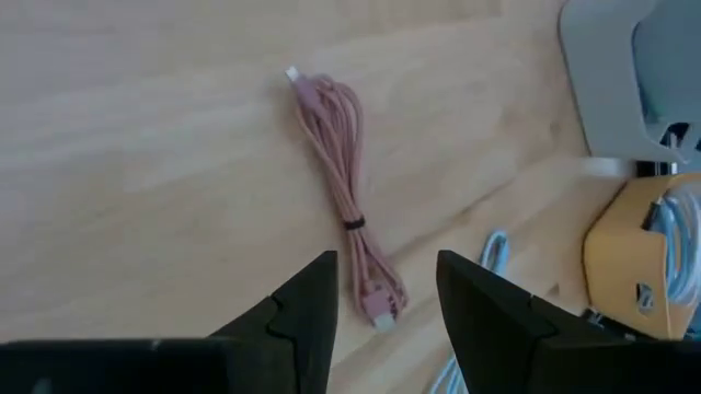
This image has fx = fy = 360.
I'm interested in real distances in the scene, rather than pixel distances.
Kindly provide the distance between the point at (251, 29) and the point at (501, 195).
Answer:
Somewhere around 24.4 centimetres.
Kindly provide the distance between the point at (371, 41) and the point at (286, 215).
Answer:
Somewhere around 12.3 centimetres.
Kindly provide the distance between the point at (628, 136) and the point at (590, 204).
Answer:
Somewhere around 9.0 centimetres.
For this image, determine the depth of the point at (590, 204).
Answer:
42.7 centimetres from the camera.
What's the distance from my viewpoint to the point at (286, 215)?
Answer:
I'd say 20.0 centimetres.
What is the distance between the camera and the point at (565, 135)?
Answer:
I'd say 38.0 centimetres.
